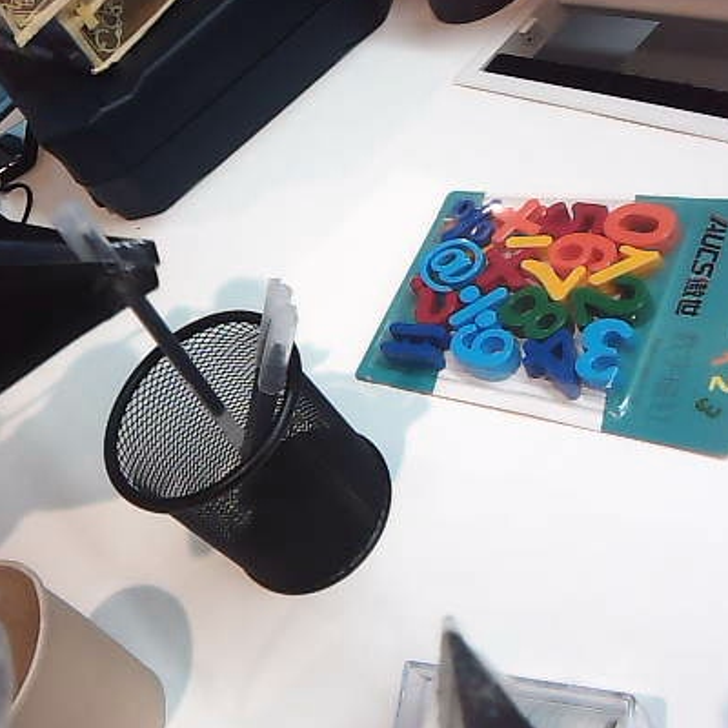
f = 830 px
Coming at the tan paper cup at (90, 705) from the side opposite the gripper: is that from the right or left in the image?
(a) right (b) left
(b)
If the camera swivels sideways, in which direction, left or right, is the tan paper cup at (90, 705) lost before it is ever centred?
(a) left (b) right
(b)
